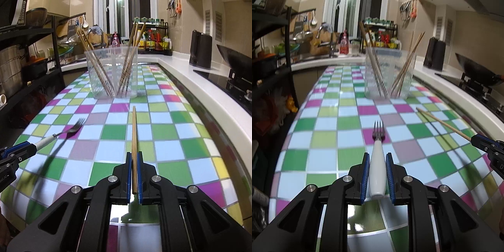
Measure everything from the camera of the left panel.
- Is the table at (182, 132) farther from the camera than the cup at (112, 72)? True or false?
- False
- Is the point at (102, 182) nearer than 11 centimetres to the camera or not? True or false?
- True
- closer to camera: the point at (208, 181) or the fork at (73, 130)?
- The point at (208, 181)
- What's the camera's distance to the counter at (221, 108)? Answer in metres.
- Roughly 0.197 metres
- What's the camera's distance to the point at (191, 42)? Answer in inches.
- Roughly 20.1 inches
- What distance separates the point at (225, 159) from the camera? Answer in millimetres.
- Roughly 182 millimetres
